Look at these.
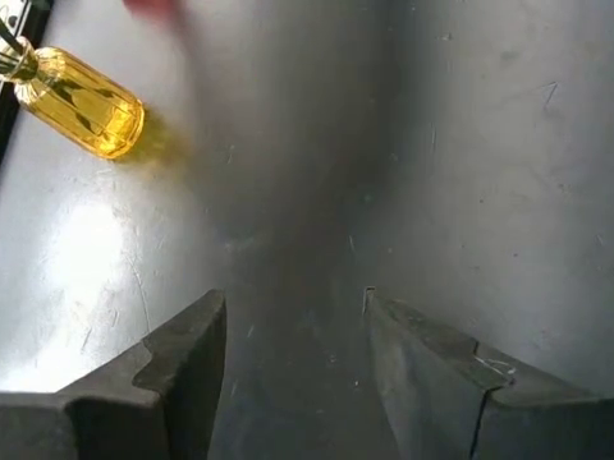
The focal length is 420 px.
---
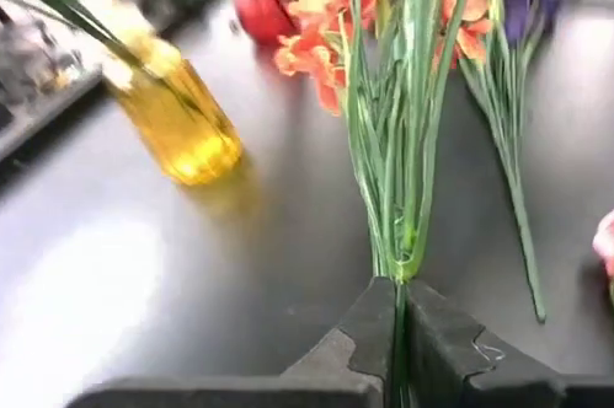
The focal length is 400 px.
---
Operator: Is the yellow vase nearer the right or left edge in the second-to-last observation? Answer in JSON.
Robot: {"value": "left"}
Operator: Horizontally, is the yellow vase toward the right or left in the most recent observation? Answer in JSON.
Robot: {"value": "left"}
